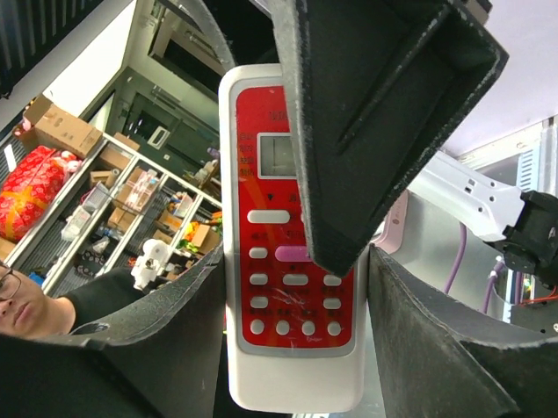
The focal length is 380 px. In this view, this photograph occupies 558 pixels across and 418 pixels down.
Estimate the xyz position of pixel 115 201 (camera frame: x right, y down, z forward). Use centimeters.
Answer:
(-136.7, -6.2, 326.4)

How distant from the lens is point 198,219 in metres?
3.68

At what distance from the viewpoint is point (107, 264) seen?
3.28 m

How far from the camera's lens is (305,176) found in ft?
0.34

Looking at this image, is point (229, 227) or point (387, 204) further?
point (229, 227)

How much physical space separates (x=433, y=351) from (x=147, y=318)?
0.06 meters

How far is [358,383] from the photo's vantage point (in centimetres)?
14.6

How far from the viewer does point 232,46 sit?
0.15 meters

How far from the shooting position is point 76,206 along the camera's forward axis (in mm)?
3270

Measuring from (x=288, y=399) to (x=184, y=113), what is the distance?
5.13 m

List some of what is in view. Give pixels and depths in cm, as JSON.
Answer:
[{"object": "remote control", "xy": [286, 293], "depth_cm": 13.8}]

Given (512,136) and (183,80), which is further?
(183,80)

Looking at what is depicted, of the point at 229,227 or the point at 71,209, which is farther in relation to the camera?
the point at 71,209

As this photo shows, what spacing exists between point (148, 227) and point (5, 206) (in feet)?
3.43

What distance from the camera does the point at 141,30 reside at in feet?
15.46

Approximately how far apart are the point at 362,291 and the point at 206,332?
6.0 centimetres

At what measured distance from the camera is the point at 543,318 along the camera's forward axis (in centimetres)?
47.6

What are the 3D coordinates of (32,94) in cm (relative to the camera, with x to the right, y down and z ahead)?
(-229.2, -107.1, 365.9)
